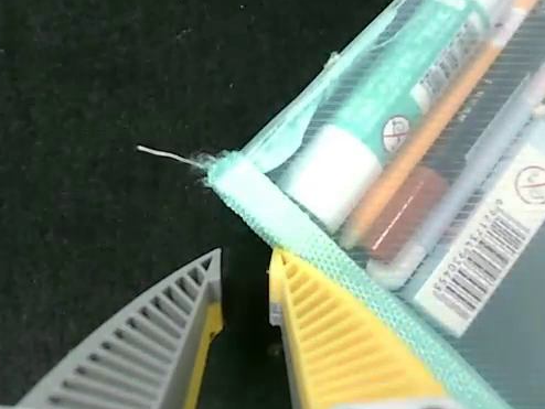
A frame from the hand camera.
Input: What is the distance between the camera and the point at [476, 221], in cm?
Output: Approx. 14.4 cm
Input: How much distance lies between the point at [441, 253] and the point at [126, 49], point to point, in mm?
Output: Approx. 106 mm
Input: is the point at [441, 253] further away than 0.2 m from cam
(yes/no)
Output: No
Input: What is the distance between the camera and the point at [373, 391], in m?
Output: Approx. 0.085 m
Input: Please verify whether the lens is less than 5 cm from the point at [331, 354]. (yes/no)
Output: No
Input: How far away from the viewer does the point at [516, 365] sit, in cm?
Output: Approx. 14.3 cm
